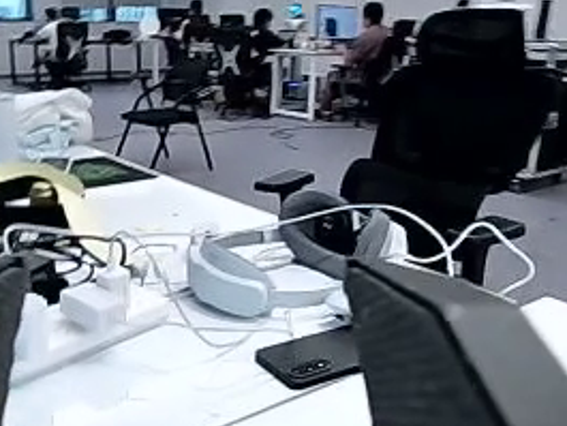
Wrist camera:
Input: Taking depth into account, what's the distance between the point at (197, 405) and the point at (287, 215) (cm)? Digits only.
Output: 41.0
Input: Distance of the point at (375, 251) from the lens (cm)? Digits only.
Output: 86.3
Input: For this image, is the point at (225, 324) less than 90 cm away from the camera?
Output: yep
